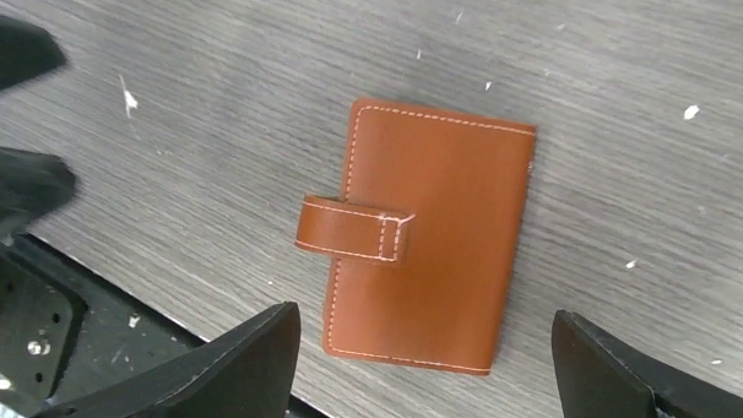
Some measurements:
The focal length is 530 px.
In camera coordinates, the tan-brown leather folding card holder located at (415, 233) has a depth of 21.1 cm.
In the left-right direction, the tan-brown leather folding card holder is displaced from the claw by 0.3 cm to the left.
